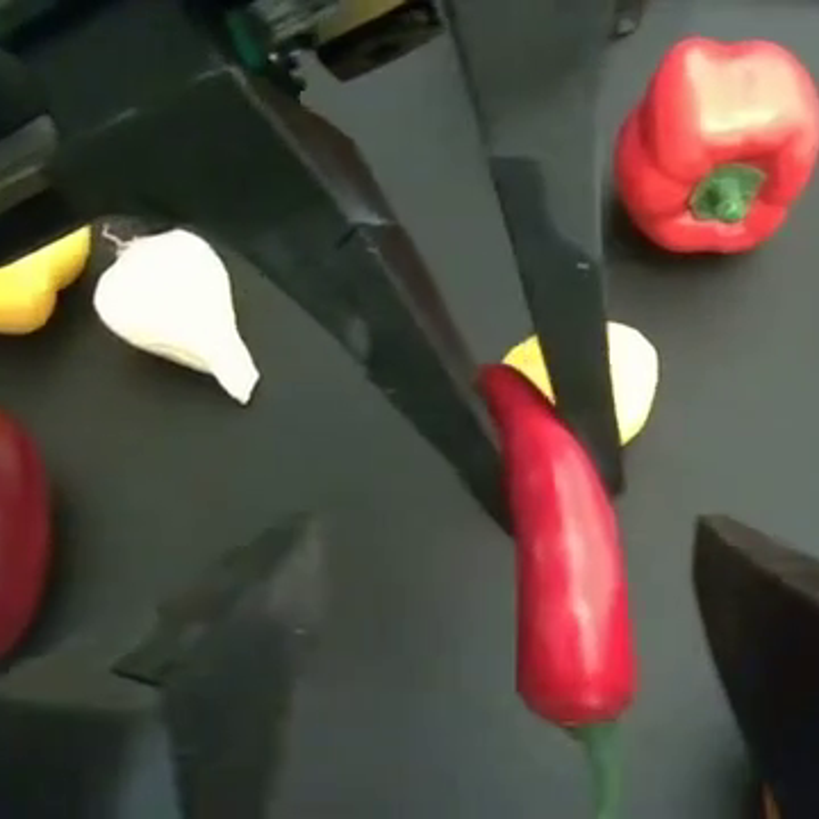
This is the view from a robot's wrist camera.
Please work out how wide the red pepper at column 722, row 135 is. Approx. 7.0 centimeters.
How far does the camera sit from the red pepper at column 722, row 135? Approx. 27.0 centimeters.
